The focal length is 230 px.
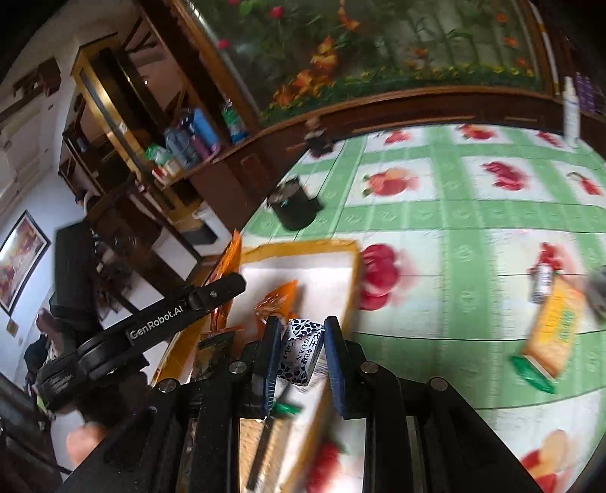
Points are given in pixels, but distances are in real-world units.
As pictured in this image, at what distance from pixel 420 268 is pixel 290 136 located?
125.2cm

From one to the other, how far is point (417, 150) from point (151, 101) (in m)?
2.25

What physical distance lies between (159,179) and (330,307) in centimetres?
198.5

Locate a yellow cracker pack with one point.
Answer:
(555, 330)

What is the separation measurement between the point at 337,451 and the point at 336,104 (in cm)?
130.7

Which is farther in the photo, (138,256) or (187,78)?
(187,78)

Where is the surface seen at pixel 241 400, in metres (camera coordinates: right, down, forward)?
(-0.019, 0.046, 0.066)

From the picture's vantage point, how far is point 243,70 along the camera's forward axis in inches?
39.16

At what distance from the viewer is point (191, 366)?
0.24 metres

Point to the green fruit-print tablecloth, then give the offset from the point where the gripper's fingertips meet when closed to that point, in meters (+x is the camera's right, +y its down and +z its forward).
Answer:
[455,212], offset (0.197, -0.100, 0.114)

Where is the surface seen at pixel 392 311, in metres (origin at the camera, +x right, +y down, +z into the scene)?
(0.088, 0.047, 0.205)

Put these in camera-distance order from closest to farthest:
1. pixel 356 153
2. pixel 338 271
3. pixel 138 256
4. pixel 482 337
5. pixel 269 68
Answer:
pixel 482 337, pixel 338 271, pixel 356 153, pixel 138 256, pixel 269 68

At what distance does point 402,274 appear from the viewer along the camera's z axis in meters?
0.23

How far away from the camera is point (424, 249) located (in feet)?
0.76

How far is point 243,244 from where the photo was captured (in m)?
0.37

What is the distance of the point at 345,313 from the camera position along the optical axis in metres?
0.18

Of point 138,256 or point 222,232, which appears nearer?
point 138,256

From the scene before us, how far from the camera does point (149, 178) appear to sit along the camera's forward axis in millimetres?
1704

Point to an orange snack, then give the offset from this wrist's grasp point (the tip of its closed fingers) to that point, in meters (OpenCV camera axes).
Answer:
(277,302), offset (-0.025, 0.007, 0.119)

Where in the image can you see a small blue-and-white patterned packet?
(301,351)

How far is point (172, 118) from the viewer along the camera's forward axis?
4.877 feet
